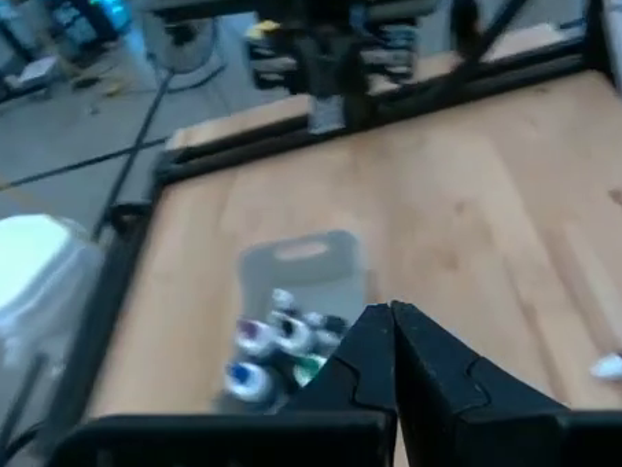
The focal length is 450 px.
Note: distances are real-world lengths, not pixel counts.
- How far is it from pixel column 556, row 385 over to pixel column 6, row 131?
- 4447 mm
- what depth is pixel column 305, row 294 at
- 526 mm
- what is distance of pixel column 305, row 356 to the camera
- 365 mm
